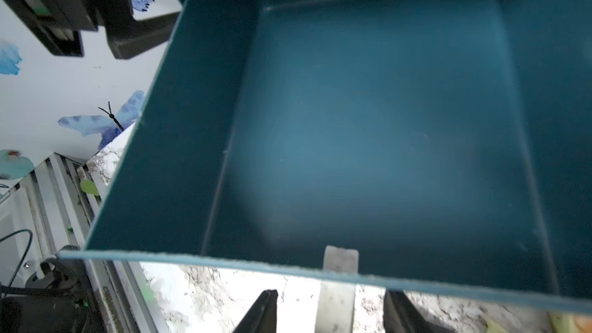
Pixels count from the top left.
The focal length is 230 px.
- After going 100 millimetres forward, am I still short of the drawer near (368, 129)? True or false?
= False
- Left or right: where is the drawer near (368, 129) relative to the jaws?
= right
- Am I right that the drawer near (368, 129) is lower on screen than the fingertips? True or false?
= False
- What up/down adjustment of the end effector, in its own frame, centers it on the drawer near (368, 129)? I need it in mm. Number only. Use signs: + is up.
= +48
